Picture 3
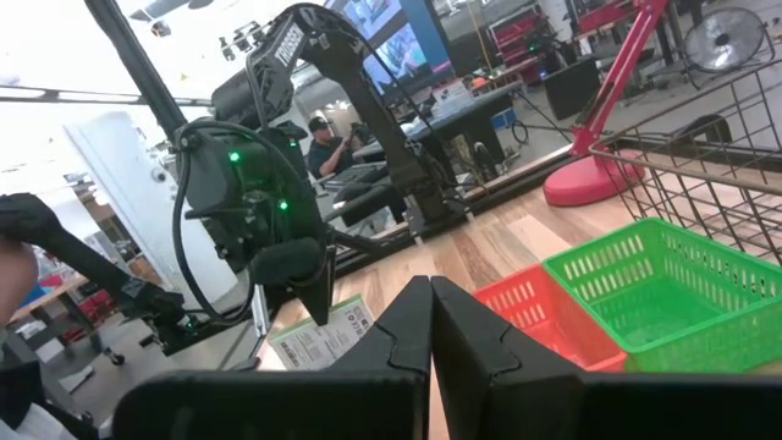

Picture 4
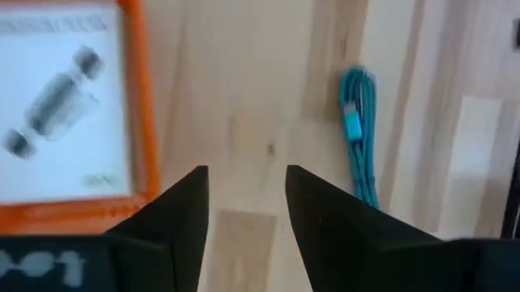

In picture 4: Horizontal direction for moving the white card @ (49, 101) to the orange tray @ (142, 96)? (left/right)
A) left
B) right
B

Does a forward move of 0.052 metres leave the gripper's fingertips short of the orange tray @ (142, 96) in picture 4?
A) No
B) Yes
B

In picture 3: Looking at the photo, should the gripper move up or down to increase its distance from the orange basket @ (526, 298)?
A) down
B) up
B

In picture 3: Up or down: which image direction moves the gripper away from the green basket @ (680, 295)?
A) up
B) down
A

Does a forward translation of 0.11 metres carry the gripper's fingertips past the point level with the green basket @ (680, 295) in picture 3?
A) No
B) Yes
A

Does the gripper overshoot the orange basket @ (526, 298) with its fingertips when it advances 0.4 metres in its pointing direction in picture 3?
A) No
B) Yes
B

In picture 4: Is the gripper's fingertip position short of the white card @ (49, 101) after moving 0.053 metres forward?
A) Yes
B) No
A

